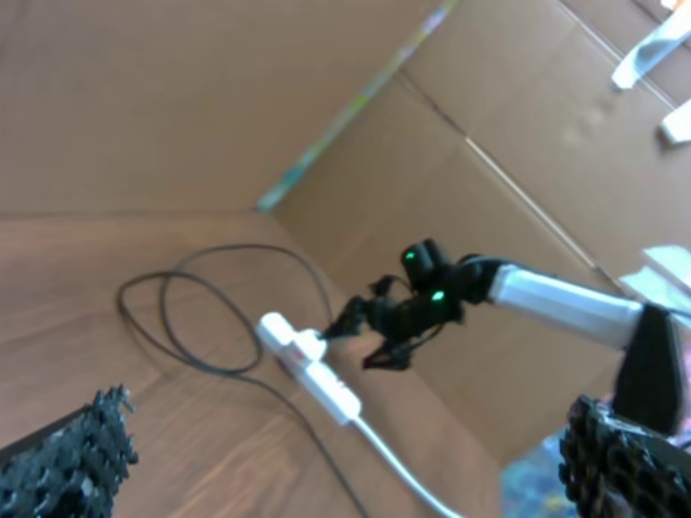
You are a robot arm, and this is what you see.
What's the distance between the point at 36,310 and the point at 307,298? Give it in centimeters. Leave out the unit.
52.8
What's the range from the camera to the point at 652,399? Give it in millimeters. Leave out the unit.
468
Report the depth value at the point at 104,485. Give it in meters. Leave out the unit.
0.086
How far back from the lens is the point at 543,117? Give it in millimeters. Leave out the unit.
938
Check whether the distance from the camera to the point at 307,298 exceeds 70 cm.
yep
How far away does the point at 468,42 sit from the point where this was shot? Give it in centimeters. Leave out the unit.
96.3
